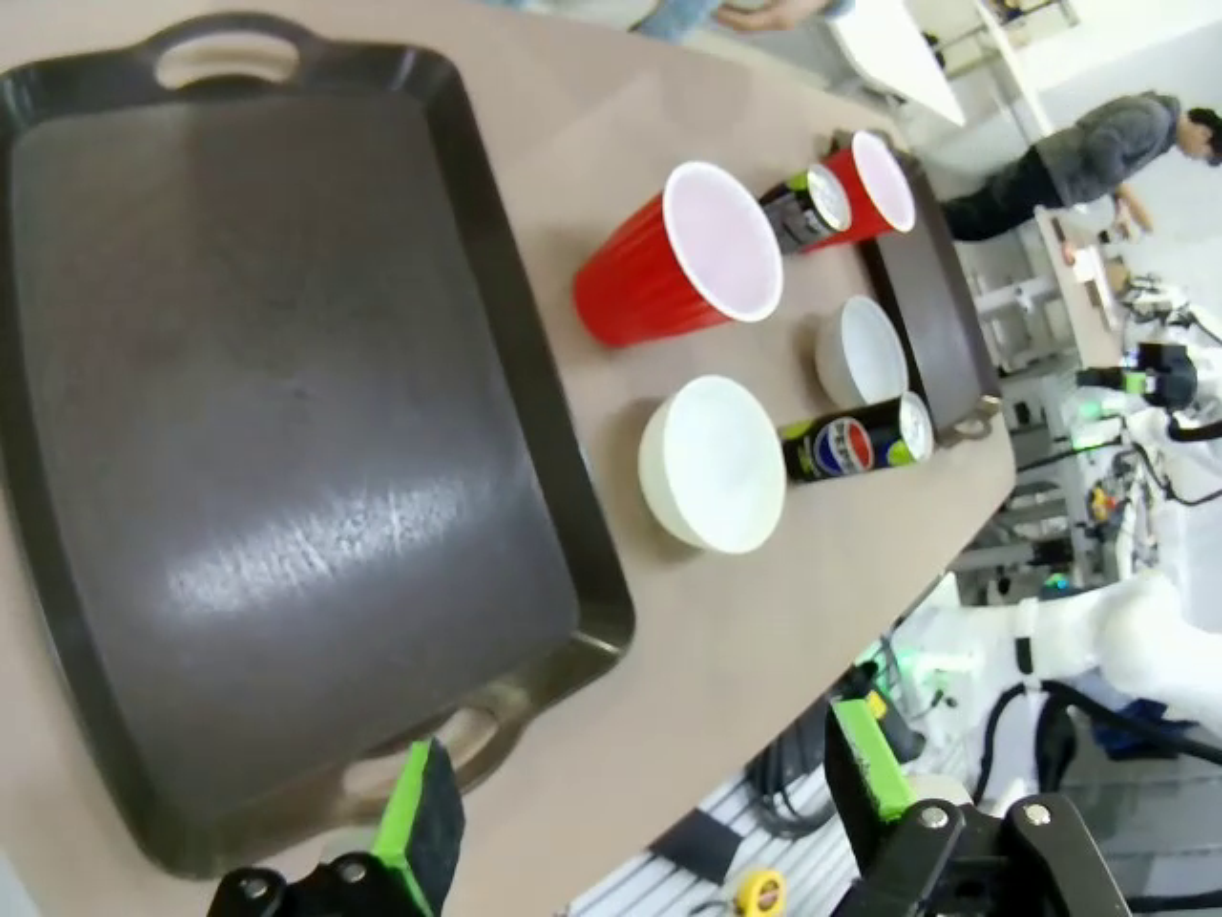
**Question:** Would a robot that picked up the white bowl seen at 711,469 and carried it to the tray seen at 312,530 need to move it farther from the camera or closer to the camera?
**Answer:** Closer.

**Question:** Picture the camera frozen in place: which way must the tray seen at 312,530 move to reach the horizontal centre of the image?
**Answer:** Right.

**Question:** Camera-relative depth: does the can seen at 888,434 move closer or farther to get to the tray seen at 312,530?
**Answer:** Closer.

**Question:** Which way does the white bowl seen at 711,469 have to go in the picture to reach the red cup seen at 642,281? Up or down?
**Answer:** Up.

**Question:** For the tray seen at 312,530 to end up at the red cup, does it shift right or left?
**Answer:** Right.

**Question:** To get the tray seen at 312,530 to the red cup, which way does it have to go in the frame: down or up?
**Answer:** Up.

**Question:** Quick one: in the image, is the white bowl seen at 711,469 right of the tray seen at 312,530 or left of it?
**Answer:** Right.

